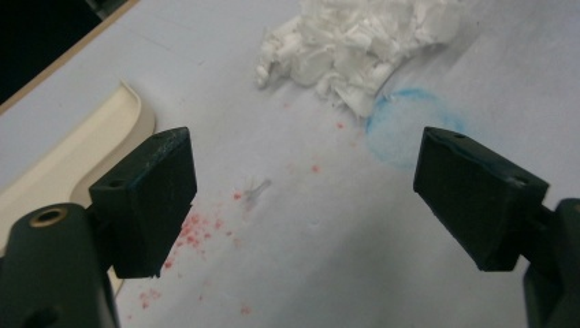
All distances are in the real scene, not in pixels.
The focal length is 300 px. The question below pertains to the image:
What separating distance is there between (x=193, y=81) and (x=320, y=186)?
0.152m

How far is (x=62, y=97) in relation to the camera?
30.9 cm

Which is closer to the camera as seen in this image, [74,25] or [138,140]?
[138,140]

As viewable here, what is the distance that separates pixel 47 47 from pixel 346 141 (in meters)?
1.758

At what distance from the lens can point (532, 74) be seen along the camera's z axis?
0.470ft

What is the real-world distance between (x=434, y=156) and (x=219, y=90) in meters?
0.169

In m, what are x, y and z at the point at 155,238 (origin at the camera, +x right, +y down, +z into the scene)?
(-0.035, 0.019, 0.077)

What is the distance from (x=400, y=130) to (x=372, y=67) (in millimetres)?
44

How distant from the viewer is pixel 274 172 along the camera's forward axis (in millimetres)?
165

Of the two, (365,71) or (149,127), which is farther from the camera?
(149,127)

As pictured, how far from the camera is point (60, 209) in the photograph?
0.226 ft

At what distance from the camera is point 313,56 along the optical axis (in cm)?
19.0

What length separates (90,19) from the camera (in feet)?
4.520

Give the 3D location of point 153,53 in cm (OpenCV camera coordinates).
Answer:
(-13.3, -10.8, 28.8)

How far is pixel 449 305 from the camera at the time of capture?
0.108 meters

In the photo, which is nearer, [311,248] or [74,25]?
[311,248]

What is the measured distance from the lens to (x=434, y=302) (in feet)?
0.361

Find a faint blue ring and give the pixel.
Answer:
[411,126]
